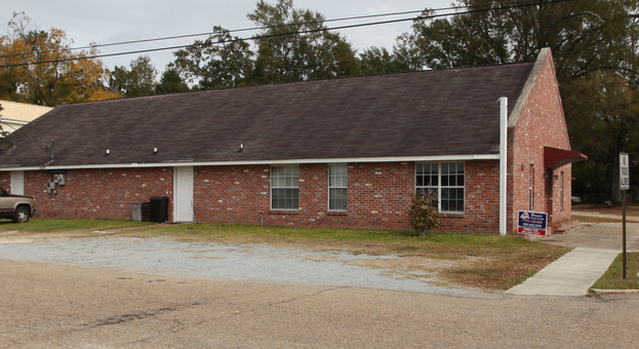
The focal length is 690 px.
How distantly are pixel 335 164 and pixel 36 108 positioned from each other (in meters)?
32.2

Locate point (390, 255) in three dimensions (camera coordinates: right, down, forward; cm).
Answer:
(164, 189, 1647)

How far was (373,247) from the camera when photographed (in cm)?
1781

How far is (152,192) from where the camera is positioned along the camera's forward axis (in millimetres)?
26343

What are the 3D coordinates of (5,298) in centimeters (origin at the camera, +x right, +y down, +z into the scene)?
(-453, 179, 964)

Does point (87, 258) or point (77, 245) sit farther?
point (77, 245)

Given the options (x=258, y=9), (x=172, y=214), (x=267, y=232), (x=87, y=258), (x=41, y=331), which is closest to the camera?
(x=41, y=331)

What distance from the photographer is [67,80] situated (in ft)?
190

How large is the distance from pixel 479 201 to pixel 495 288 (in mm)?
9612

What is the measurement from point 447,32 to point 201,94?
2338cm

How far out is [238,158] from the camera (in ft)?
79.2

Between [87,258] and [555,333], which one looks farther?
[87,258]

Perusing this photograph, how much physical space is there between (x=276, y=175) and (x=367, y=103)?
4779 millimetres

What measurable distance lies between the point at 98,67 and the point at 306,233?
4293 cm

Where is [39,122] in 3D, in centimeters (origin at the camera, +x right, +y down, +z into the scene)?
(-1431, -264, 3405)

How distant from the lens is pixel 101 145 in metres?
28.9

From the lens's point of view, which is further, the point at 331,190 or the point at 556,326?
the point at 331,190

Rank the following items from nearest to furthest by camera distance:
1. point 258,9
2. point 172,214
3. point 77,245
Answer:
point 77,245, point 172,214, point 258,9

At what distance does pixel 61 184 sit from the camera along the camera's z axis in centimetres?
2831

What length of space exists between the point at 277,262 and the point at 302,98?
1437 cm

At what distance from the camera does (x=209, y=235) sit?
21.3 metres

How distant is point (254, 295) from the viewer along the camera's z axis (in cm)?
1052

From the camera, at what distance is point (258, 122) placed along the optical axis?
88.0 ft
